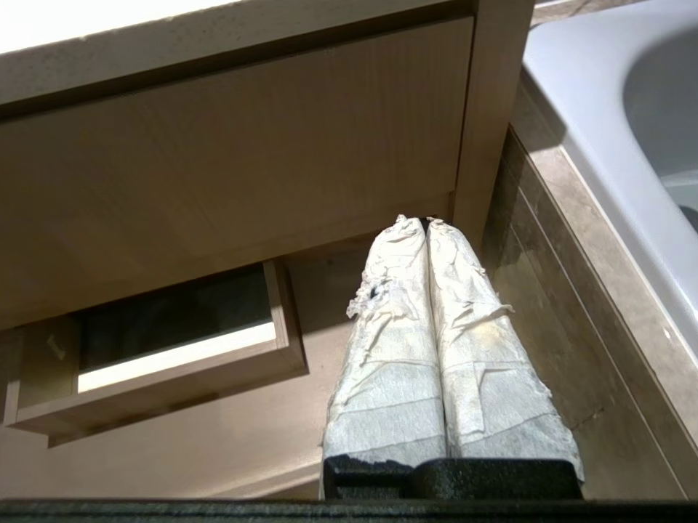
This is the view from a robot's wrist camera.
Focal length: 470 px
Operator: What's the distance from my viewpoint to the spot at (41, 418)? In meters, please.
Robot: 0.735 m.
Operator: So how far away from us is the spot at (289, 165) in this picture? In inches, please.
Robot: 21.8 in.
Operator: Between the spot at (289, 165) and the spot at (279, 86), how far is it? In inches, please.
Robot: 4.5 in.
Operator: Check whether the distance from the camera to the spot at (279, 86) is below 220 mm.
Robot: No.
